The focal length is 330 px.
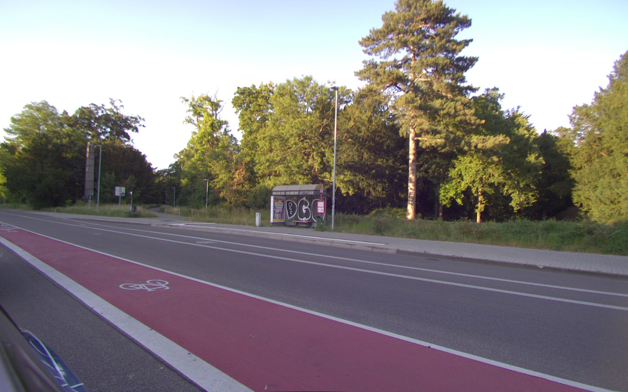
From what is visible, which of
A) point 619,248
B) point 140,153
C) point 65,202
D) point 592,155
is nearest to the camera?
point 619,248

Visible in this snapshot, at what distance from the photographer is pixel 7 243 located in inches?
460

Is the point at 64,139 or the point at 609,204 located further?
the point at 64,139

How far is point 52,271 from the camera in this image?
6987 mm

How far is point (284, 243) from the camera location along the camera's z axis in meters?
14.3

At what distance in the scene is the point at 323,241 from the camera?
14.6 meters

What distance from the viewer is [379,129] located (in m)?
48.1

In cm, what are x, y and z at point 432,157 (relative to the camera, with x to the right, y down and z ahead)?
(1817, -541, 4819)

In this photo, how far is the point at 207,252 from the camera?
35.5 feet

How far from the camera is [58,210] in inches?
1939

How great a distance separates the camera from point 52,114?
64.8 metres

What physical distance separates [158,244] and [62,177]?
54.3m

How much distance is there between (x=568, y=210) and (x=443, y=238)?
56.4 metres

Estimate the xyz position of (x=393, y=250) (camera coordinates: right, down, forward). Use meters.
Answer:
(3.14, 2.00, 12.10)

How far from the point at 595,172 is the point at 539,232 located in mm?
26119

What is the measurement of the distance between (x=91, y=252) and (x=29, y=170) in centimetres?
5707

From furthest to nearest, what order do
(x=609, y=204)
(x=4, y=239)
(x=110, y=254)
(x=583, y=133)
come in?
(x=583, y=133)
(x=609, y=204)
(x=4, y=239)
(x=110, y=254)

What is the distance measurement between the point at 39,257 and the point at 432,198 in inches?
1943

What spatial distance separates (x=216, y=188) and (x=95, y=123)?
138ft

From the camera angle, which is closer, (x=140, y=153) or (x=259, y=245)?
(x=259, y=245)

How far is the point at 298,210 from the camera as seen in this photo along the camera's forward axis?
23842mm

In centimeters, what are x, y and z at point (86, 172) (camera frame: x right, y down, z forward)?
(-3871, -383, 5673)

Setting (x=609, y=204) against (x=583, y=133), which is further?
(x=583, y=133)
